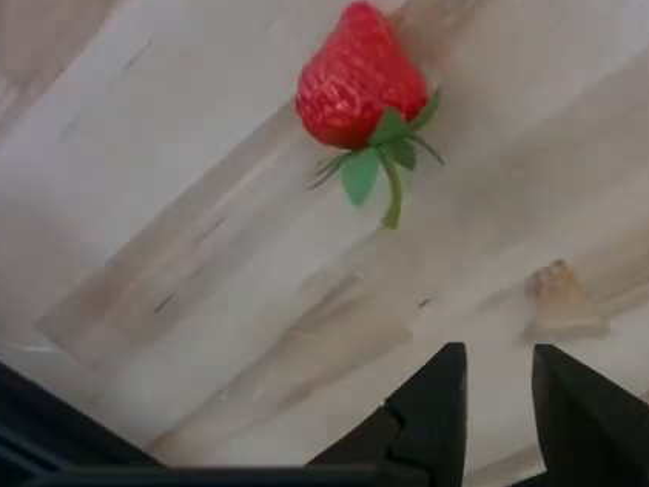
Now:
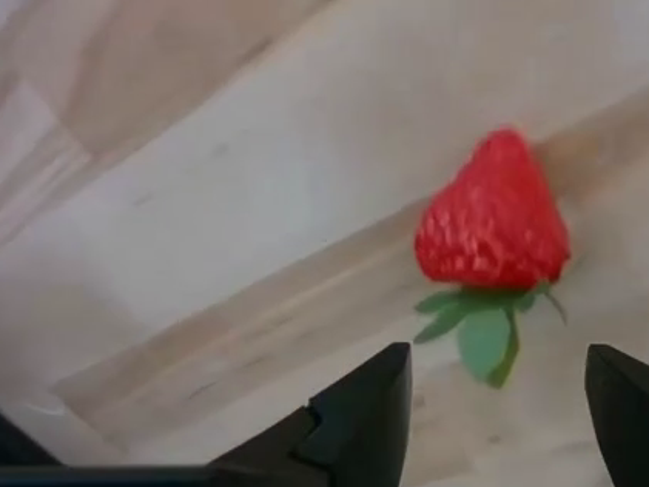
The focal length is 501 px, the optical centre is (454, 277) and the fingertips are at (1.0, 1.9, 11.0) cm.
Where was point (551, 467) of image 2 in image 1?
[480, 322]
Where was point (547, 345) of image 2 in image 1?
[444, 199]
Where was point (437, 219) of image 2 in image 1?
[307, 80]
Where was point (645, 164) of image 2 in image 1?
[485, 17]
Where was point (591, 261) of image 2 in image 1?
[462, 118]
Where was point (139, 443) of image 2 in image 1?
[119, 366]
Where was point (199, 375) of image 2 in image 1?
[159, 288]
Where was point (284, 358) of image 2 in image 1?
[227, 258]
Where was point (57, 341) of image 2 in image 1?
[30, 278]
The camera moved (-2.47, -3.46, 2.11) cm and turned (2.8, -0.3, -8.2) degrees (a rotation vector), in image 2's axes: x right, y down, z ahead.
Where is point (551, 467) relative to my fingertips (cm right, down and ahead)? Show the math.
In image 1: (480, 322)
Lens distortion: small
With the camera's turn undone = (480, 322) rotated by (-2.8, 0.3, 8.2) degrees = (474, 350)
Parallax in y = 350 - 467 = -117 px
Pixels from centre = 350 - 277 = 73 px
Depth = (focal length * move down - pixels from centre * move ahead) / parallax = (501 * (-3.46) - 73 * 2.11) / (-117) = (-1733.46 - 154.03) / (-117) = -1887.49 / (-117) = 16.1 cm
Right of the camera = (x - centre x) * depth / focal length = (551 - 454) * 16.1 / 501 = 3.1 cm
Down from the camera = (y - centre y) * depth / focal length = (467 - 277) * 16.1 / 501 = 6.1 cm
From the fingertips = (right, down, depth) - fingertips = (3.1, 6.1, 16.1) - (1.0, 1.9, 11.0) = (2.1, 4.2, 5.1) cm
Between the fingers? no
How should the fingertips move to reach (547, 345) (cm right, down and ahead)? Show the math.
In image 1: (444, 199)
Lens distortion: small
With the camera's turn undone = (444, 199) rotated by (-2.8, 0.3, 8.2) degrees = (456, 223)
Parallax in y = 223 - 345 = -122 px
Pixels from centre = 223 - 277 = -54 px
Depth = (focal length * move down - pixels from centre * move ahead) / parallax = (501 * (-3.46) - (-54) * 2.11) / (-122) = (-1733.46 - (-113.94)) / (-122) = -1619.52 / (-122) = 13.3 cm
Right of the camera = (x - centre x) * depth / focal length = (547 - 454) * 13.3 / 501 = 2.5 cm
Down from the camera = (y - centre y) * depth / focal length = (345 - 277) * 13.3 / 501 = 1.8 cm
From the fingertips = (right, down, depth) - fingertips = (2.5, 1.8, 13.3) - (1.0, 1.9, 11.0) = (1.5, -0.1, 2.3) cm
Between the fingers? no
